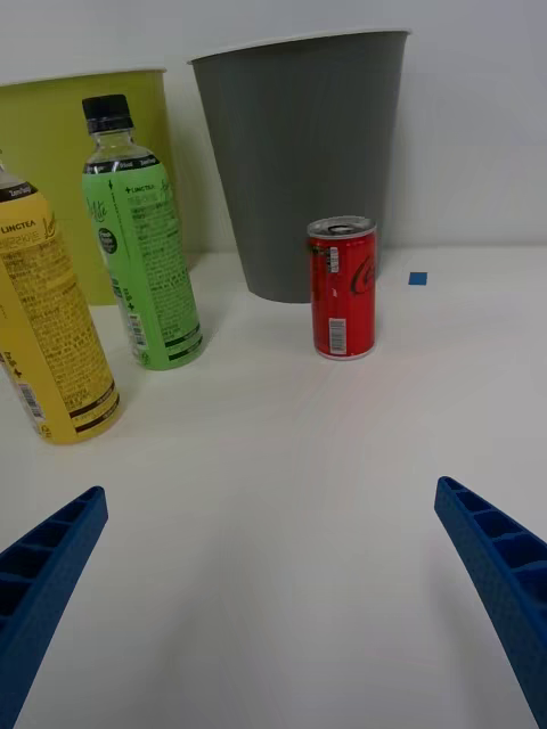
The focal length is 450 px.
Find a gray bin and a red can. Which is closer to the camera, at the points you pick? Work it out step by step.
Gray bin: at (302, 160), depth ≈ 38.8 cm
Red can: at (343, 289), depth ≈ 33.2 cm
Compare the depths: 33.2 < 38.8
Closer: red can
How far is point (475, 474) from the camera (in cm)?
25.3
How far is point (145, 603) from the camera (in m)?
0.211
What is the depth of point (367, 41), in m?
0.340
